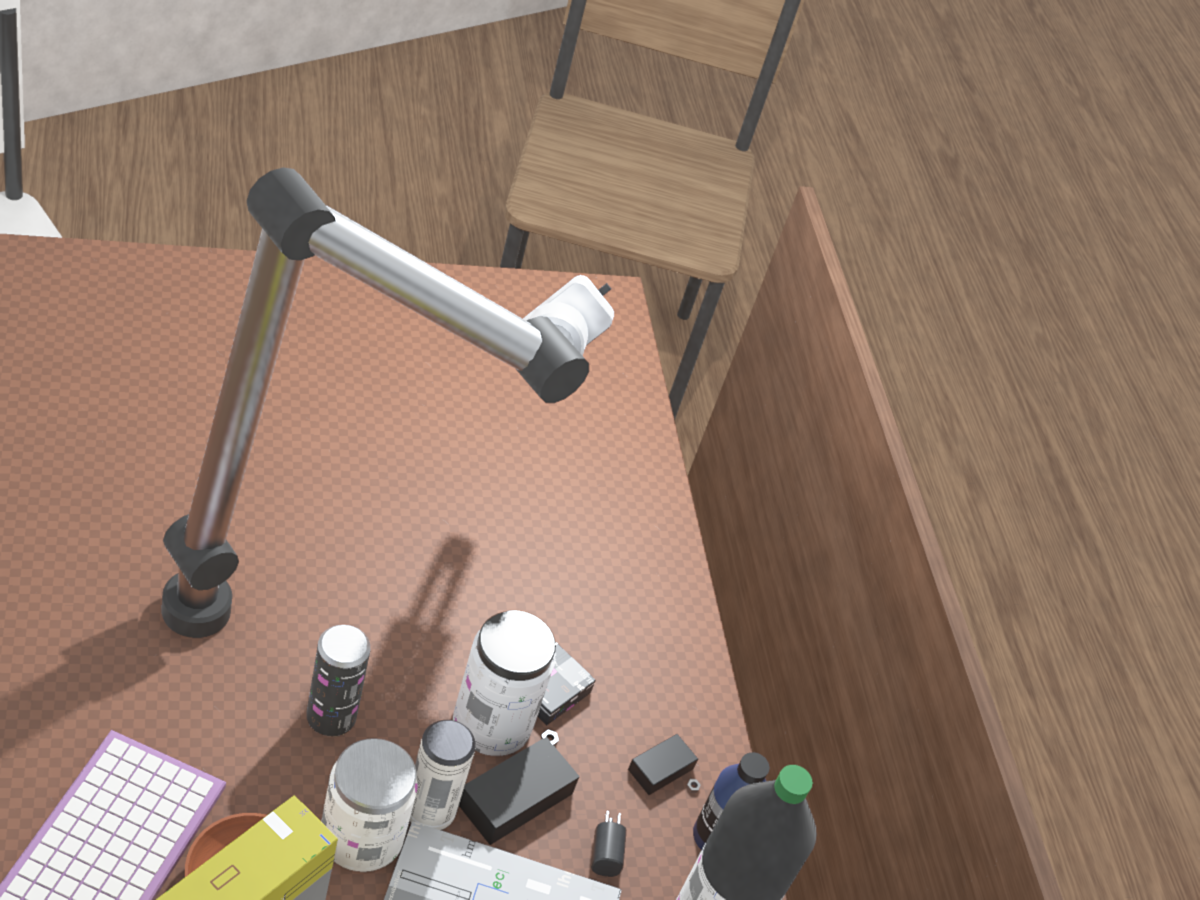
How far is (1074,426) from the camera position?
3.692 metres

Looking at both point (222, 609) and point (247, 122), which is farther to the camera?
point (247, 122)

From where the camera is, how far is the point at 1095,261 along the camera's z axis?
4.130 m

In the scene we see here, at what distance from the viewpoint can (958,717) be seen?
1.808 m

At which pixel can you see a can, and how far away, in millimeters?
(441, 772), 1639 millimeters

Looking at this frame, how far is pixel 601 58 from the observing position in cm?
425.4

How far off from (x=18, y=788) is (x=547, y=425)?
2.611ft

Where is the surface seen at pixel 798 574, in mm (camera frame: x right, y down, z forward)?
(267, 168, 2268)

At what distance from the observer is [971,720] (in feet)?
5.837

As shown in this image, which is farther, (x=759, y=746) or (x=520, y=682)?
(x=759, y=746)

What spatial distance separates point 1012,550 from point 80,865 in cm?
223.5

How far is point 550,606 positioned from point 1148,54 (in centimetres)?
361.6

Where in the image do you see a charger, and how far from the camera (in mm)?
[609,848], 1717 mm

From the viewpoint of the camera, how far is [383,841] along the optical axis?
5.371 feet

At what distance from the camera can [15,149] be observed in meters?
2.699

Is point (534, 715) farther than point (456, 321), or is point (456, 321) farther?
point (534, 715)

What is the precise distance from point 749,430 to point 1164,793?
3.890ft

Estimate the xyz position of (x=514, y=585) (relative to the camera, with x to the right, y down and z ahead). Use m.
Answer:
(-0.100, 0.158, 1.965)

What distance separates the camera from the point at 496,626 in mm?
1726
